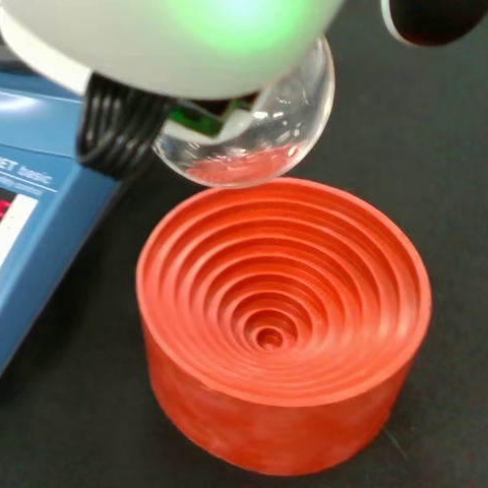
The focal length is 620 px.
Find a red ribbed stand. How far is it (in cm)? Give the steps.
Pixel: (285, 295)
Opposite edges: (211, 453), (331, 188)
Size in pixels = sqrt((331 - 211)^2 + (453 - 188)^2) = 291 px
True size ≈ 10.3 cm
Distance from the camera = focal length * true size / size in pixels = 620 * 10.3 / 291 = 21.9 cm
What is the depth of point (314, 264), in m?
0.229
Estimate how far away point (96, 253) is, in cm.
27.4
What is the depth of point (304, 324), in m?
0.229
